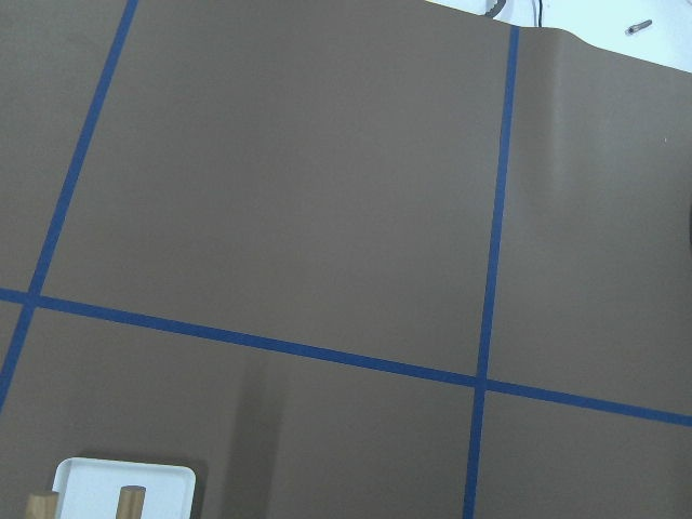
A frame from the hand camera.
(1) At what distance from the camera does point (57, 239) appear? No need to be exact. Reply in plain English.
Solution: In this image, the depth of point (57, 239) is roughly 17 inches.
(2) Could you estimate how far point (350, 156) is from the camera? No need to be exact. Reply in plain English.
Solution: From the viewpoint of this photo, point (350, 156) is 20 inches away.
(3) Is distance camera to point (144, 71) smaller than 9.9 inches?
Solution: No.
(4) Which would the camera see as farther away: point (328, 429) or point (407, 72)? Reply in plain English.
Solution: Of the pair point (328, 429) and point (407, 72), the one farther out is point (407, 72).
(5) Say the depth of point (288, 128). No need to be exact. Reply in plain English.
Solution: The depth of point (288, 128) is 19 inches.
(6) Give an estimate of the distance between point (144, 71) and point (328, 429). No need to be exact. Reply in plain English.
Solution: A string stretched from point (144, 71) to point (328, 429) would measure 15 inches.
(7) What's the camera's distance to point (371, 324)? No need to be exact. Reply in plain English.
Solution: Point (371, 324) lies at roughly 18 inches from the camera.
